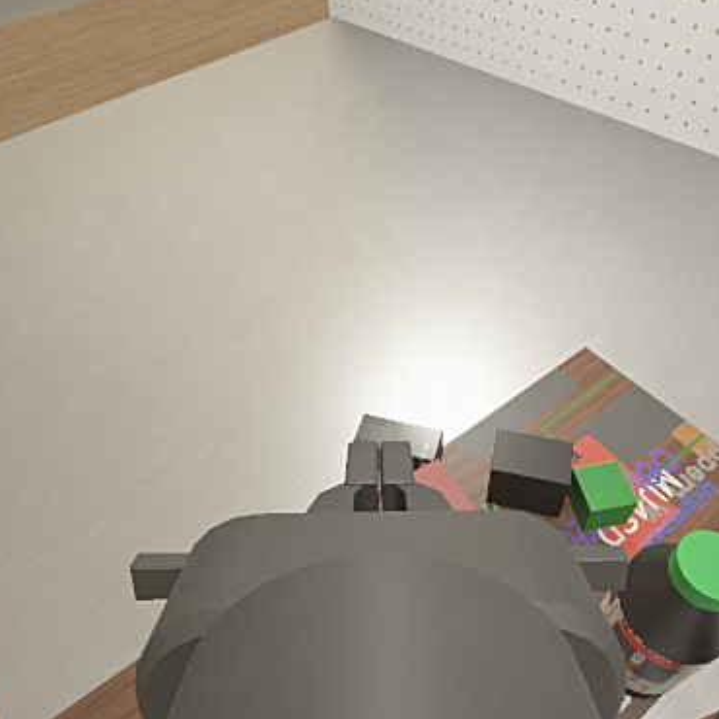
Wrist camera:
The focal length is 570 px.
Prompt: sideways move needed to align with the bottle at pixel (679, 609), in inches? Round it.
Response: right by 5 inches

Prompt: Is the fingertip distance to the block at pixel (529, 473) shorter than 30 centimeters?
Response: yes

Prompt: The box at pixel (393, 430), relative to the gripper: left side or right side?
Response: right

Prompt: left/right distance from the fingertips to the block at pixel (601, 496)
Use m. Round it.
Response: right by 0.15 meters

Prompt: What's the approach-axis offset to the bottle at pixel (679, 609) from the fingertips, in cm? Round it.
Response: 4 centimeters

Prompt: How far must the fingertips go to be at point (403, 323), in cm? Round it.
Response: 36 centimeters

